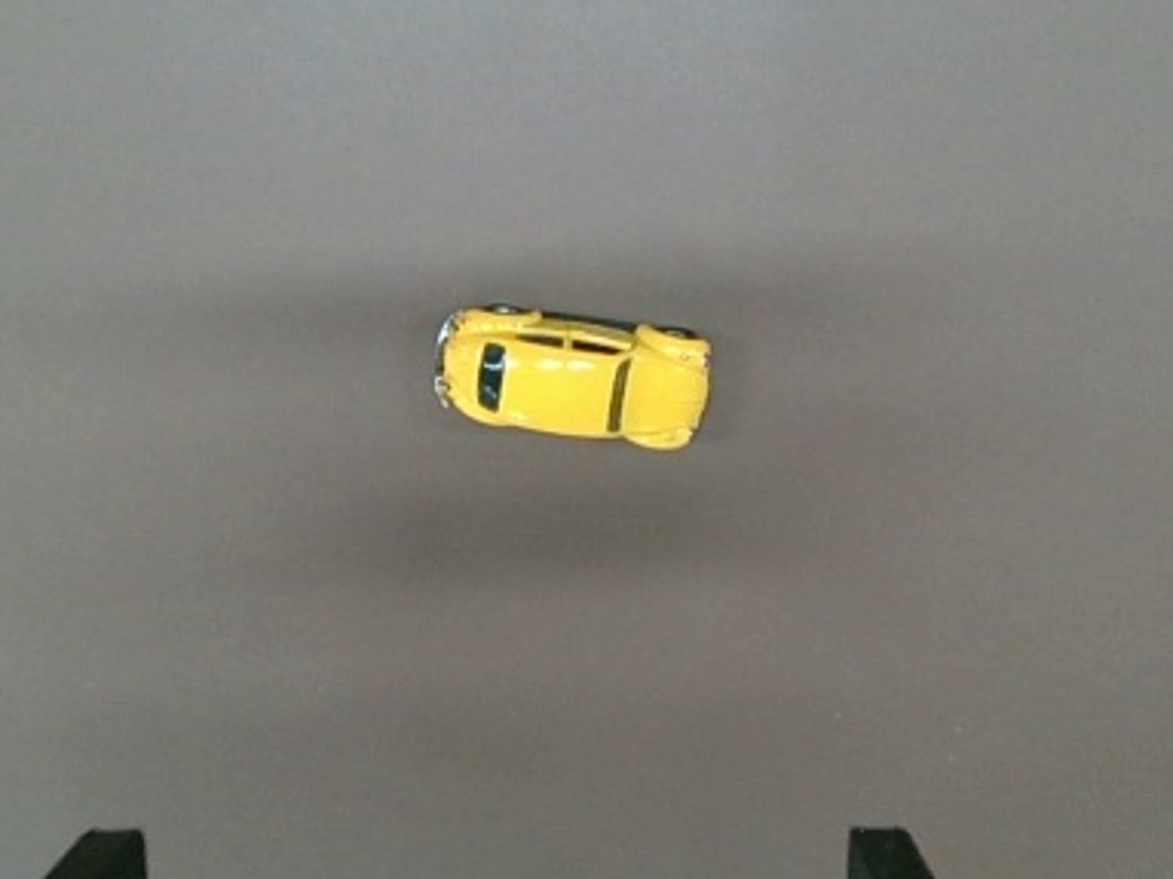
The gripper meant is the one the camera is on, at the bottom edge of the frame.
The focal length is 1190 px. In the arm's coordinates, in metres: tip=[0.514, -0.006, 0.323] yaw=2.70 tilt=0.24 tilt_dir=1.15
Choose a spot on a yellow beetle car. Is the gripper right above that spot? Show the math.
Yellow beetle car: pixel (561, 375)
Where the gripper would land: (544, 293)
Gap right in the image: about 0.007 m
Gap up in the image: about -0.023 m
Image right, in the arm's axes = (cos(yaw), sin(yaw)) = (cos(2.70), sin(2.70)) = (-0.904, 0.427)
Image up, in the arm's axes = (-sin(yaw), cos(yaw)) = (-0.427, -0.904)
Move = gap right * image right + gap up * image up = 0.007 * (-0.904, 0.427) + (-0.023) * (-0.427, -0.904) = (0.003, 0.024) m
New position = tip + move = (0.514, -0.006) + (0.003, 0.024) = (0.517, 0.018) m
Distance to move = sqrt(0.003^2 + 0.024^2) = 0.024 m
Lined up (within 0.02 m)? 0.024 >= 0.02, so no
